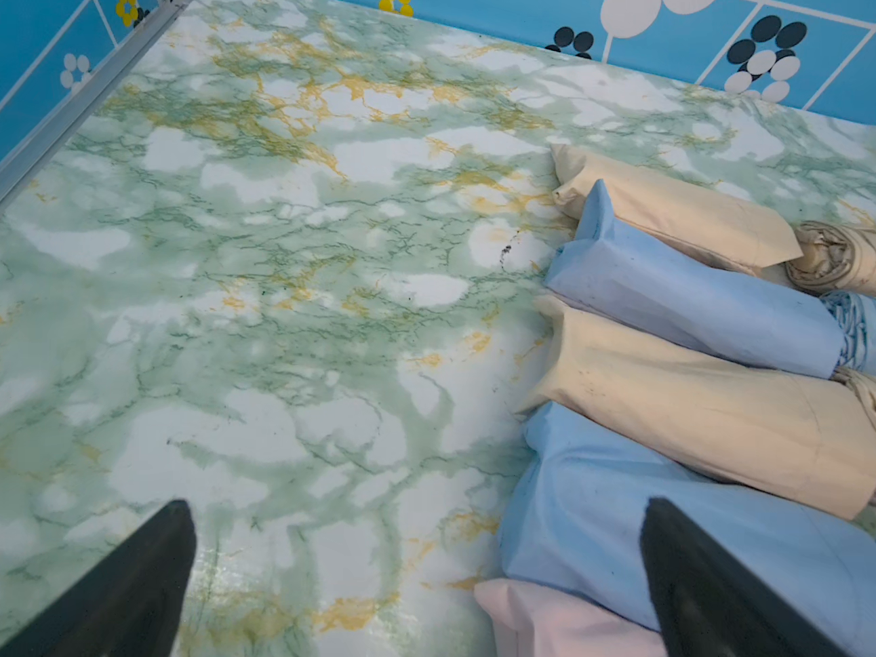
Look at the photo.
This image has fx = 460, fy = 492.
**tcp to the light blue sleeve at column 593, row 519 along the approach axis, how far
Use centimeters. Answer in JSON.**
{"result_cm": 6.6}

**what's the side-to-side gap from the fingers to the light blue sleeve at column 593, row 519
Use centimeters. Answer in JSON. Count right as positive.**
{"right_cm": 8.0}

